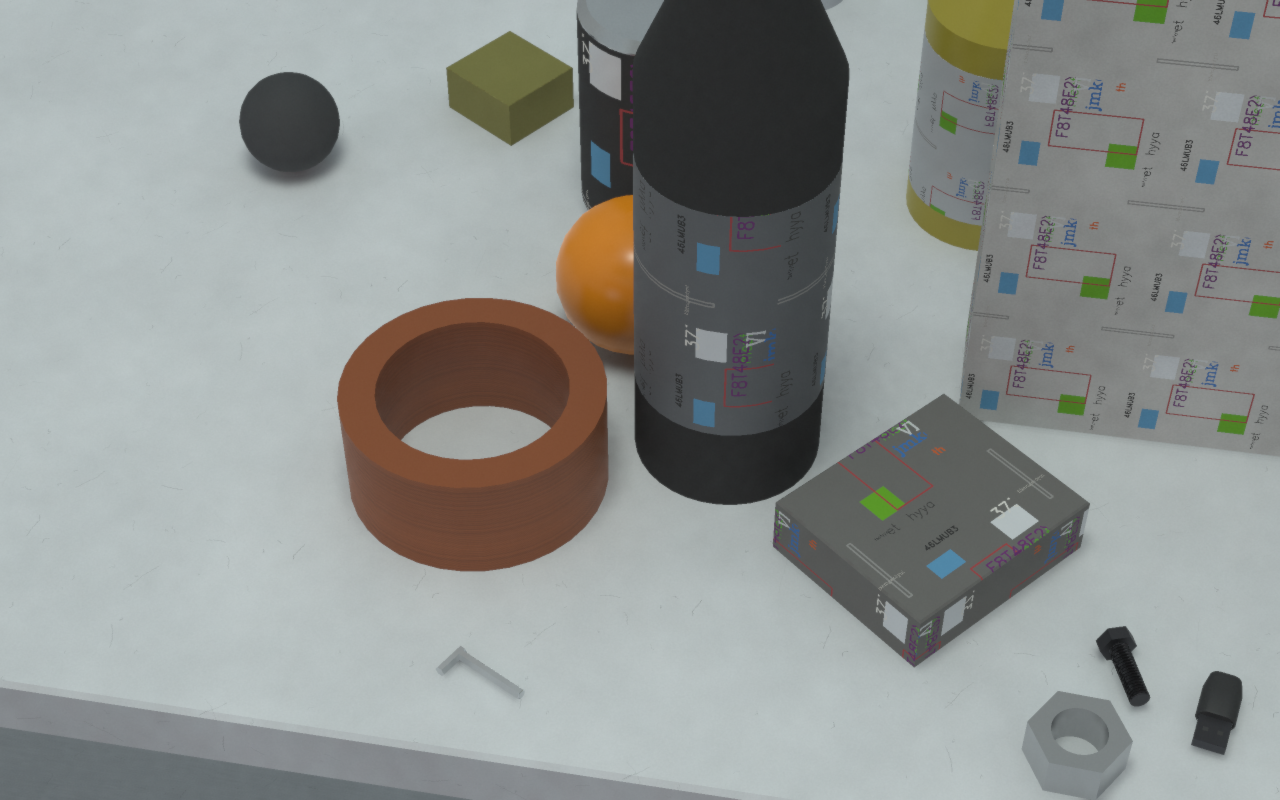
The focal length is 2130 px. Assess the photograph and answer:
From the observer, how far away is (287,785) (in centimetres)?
163.9

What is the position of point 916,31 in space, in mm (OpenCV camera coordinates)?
(140, -186, 1079)

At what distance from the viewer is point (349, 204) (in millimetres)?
984

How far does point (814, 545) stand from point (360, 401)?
18.3 cm

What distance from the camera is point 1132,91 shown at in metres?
0.757

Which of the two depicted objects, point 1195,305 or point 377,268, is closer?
point 1195,305

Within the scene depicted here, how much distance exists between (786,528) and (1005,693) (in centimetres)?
10.4

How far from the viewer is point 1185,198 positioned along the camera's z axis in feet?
2.577

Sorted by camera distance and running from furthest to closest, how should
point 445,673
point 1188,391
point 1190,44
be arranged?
point 1188,391 > point 445,673 > point 1190,44

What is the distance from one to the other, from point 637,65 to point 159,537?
0.894 ft

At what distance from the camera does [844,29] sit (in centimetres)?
108.0

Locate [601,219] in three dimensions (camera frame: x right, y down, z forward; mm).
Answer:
(-16, -75, 881)

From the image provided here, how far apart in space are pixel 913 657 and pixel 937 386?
0.494 ft

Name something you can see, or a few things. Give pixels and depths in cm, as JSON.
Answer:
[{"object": "box", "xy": [929, 527], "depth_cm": 80.6}]

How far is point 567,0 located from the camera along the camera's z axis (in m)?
1.099

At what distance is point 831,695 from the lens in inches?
30.89

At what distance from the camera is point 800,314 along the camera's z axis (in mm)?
789

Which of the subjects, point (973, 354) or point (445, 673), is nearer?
point (445, 673)
